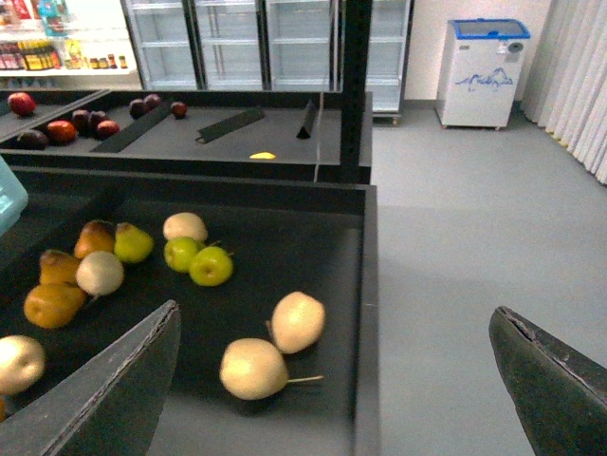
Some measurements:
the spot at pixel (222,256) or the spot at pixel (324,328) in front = The spot at pixel (324,328)
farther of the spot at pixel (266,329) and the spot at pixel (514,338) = The spot at pixel (266,329)
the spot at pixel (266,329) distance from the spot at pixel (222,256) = 17 cm
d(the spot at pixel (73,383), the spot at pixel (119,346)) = 1 cm
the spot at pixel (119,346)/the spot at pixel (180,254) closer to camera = The spot at pixel (119,346)
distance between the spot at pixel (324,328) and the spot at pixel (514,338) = 55 cm
